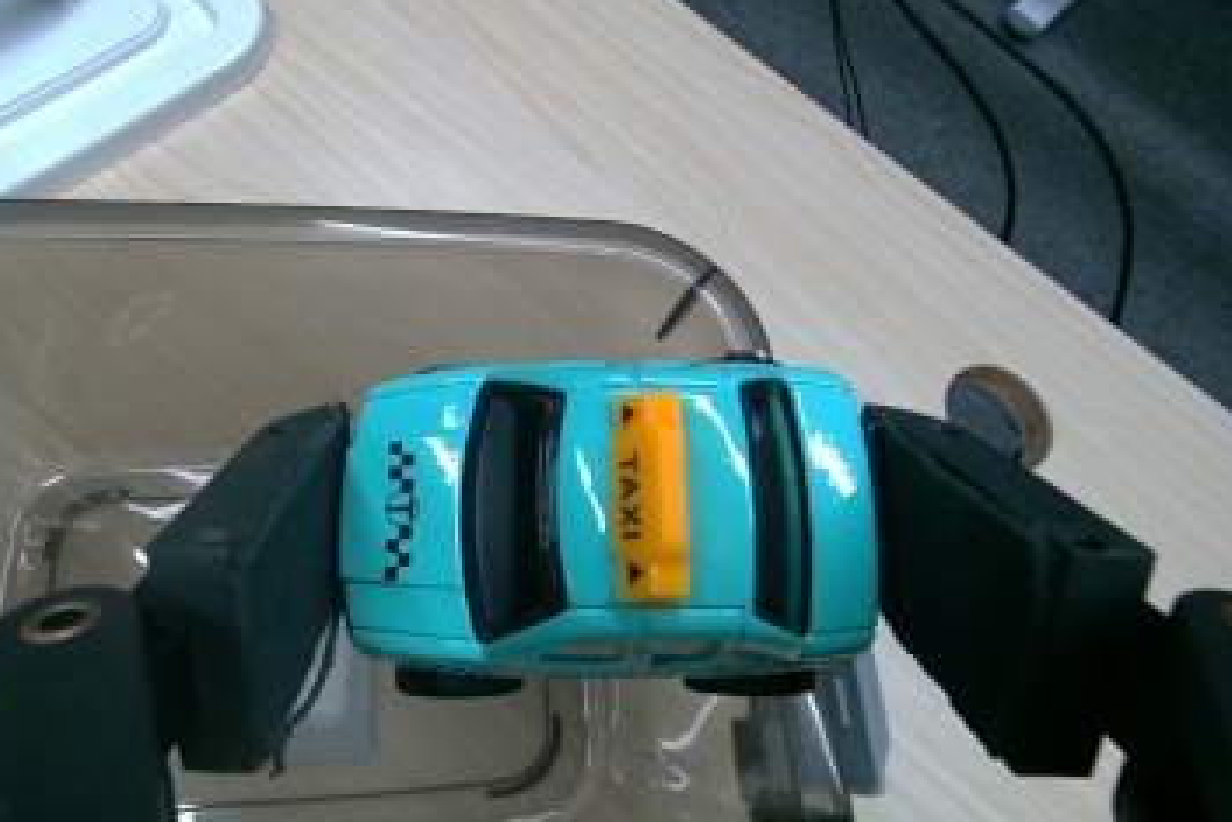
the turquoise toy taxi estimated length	5.7 cm.
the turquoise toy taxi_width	3.2 cm.
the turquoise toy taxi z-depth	7.5 cm.
